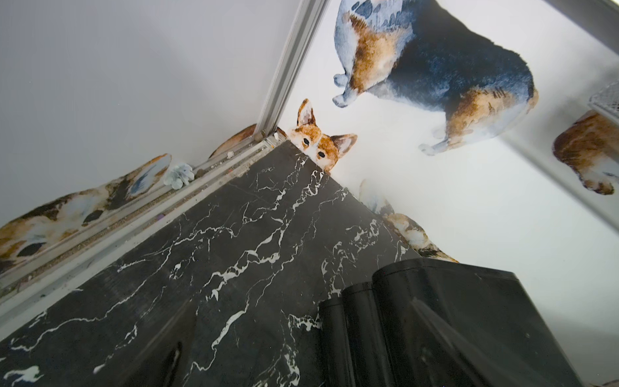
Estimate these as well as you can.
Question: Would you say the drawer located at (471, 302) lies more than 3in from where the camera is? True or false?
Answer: True

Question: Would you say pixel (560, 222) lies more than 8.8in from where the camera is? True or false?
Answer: True

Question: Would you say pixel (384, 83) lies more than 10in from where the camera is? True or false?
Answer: True

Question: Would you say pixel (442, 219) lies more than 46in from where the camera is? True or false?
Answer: False

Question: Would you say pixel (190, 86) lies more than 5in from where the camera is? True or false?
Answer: True

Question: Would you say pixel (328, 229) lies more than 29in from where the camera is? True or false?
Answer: False

